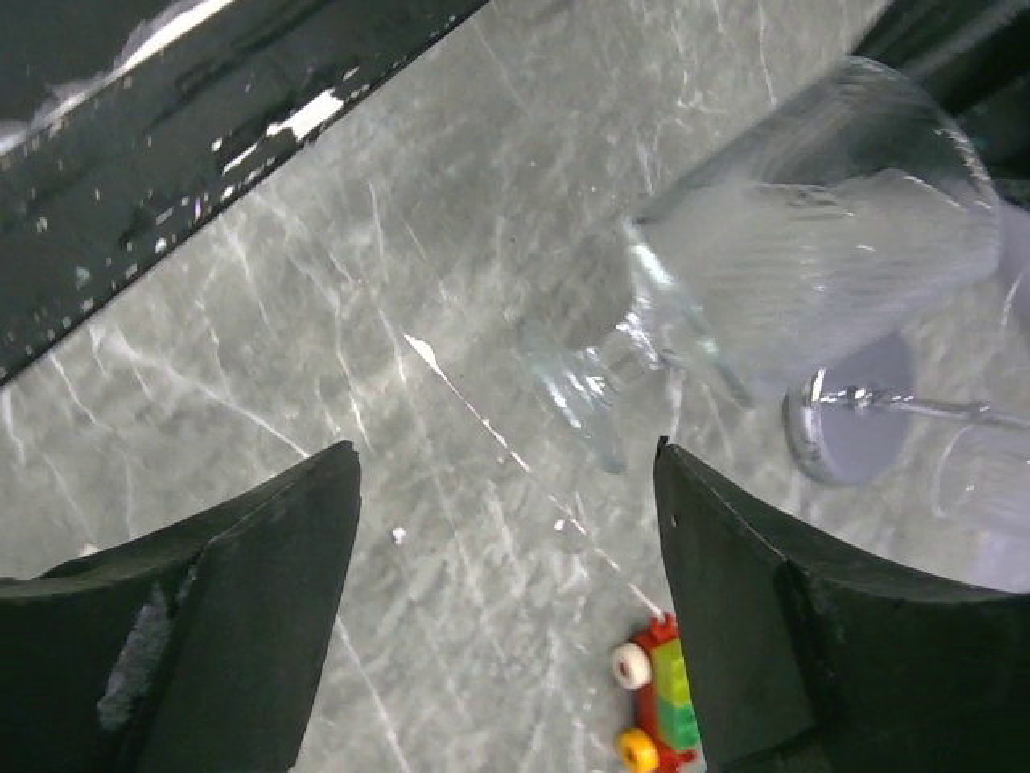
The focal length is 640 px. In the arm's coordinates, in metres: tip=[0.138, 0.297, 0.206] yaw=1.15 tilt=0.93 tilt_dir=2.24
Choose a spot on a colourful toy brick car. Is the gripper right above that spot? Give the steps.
Colourful toy brick car: pixel (649, 667)
Spot straight below the gripper: (313, 393)
Offset right in the picture: about 0.201 m
Offset up in the picture: about -0.187 m
Picture right, in the arm's axes = (cos(yaw), sin(yaw)) = (cos(1.15), sin(1.15)) = (0.408, 0.913)
Picture up, in the arm's axes = (-sin(yaw), cos(yaw)) = (-0.913, 0.408)
Move = offset right * picture right + offset up * picture up = 0.201 * (0.408, 0.913) + (-0.187) * (-0.913, 0.408) = (0.253, 0.107) m
Goal = tip + move = (0.138, 0.297) + (0.253, 0.107) = (0.391, 0.404) m
Length of the move = sqrt(0.253^2 + 0.107^2) = 0.275 m
Lined up (within 0.02 m)? 0.275 >= 0.02, so no
